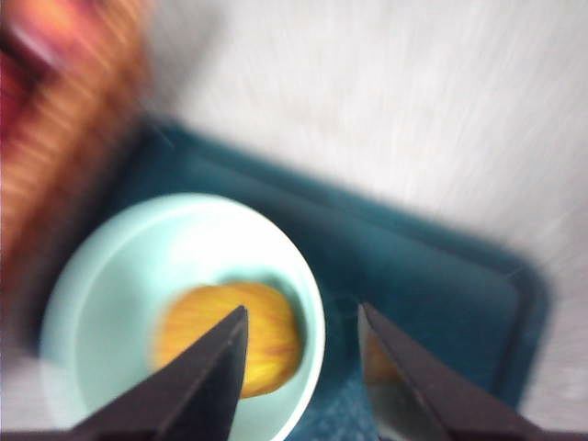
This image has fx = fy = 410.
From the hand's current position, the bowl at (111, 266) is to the left.
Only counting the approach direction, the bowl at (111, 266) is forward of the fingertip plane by 0.071 m.
